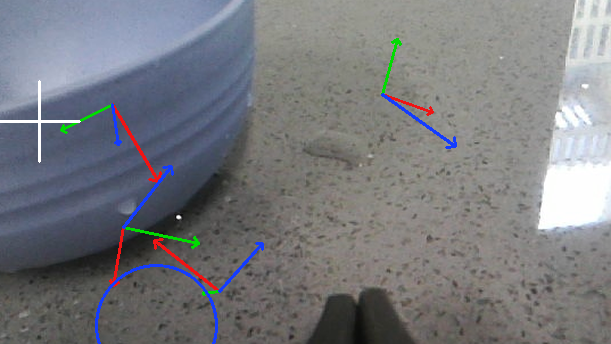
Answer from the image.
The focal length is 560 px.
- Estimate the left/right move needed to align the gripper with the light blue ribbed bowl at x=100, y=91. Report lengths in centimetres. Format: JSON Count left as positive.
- {"left_cm": 5.8}
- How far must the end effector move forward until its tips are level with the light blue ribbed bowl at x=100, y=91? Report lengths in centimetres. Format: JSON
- {"answer_cm": 2.6}
